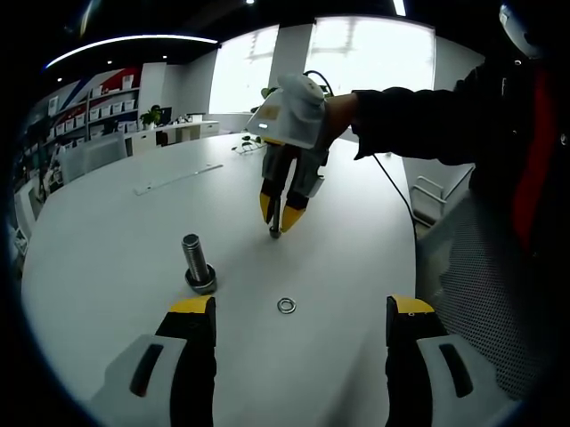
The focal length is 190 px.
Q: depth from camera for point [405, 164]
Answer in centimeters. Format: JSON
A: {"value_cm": 191.0}
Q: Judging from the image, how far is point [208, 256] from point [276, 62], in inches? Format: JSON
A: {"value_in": 129.7}
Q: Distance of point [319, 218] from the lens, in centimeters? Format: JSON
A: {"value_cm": 34.8}
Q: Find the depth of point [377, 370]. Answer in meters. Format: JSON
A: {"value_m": 0.121}
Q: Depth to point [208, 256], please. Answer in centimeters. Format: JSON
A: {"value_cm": 22.7}
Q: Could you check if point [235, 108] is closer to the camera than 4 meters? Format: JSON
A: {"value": true}
